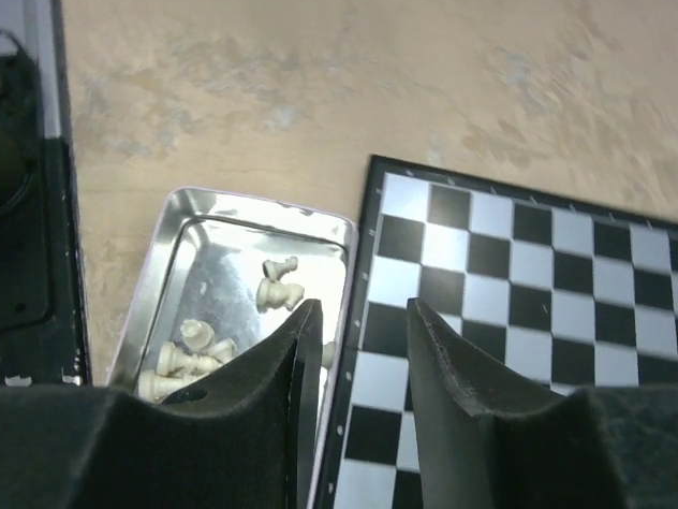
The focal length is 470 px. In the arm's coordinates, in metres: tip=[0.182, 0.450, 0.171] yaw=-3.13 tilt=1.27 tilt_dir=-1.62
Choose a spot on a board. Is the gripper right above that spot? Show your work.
Board: pixel (573, 284)
Spot straight below the gripper: (325, 372)
Error right in the image: about 0.172 m
Error up in the image: about 0.061 m
Image right, in the arm's axes = (cos(yaw), sin(yaw)) = (cos(-3.13), sin(-3.13)) = (-1.000, -0.012)
Image up, in the arm's axes = (-sin(yaw), cos(yaw)) = (0.012, -1.000)
Move = error right * image right + error up * image up = 0.172 * (-1.000, -0.012) + 0.061 * (0.012, -1.000) = (-0.171, -0.063) m
Target = tip + move = (0.182, 0.450) + (-0.171, -0.063) = (0.011, 0.387) m
Length of the move = sqrt((-0.171)^2 + (-0.063)^2) = 0.182 m
Lined up (within 0.02 m)? 0.182 >= 0.02, so no
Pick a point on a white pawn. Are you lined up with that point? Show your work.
White pawn: pixel (276, 294)
Spot straight below the gripper: (325, 372)
Error right in the image: about -0.033 m
Error up in the image: about 0.046 m
Image right, in the arm's axes = (cos(yaw), sin(yaw)) = (cos(-3.13), sin(-3.13)) = (-1.000, -0.012)
Image up, in the arm's axes = (-sin(yaw), cos(yaw)) = (0.012, -1.000)
Move = error right * image right + error up * image up = -0.033 * (-1.000, -0.012) + 0.046 * (0.012, -1.000) = (0.034, -0.046) m
Target = tip + move = (0.182, 0.450) + (0.034, -0.046) = (0.216, 0.404) m
Length of the move = sqrt(0.034^2 + (-0.046)^2) = 0.057 m
Lined up (within 0.02 m)? 0.057 >= 0.02, so no
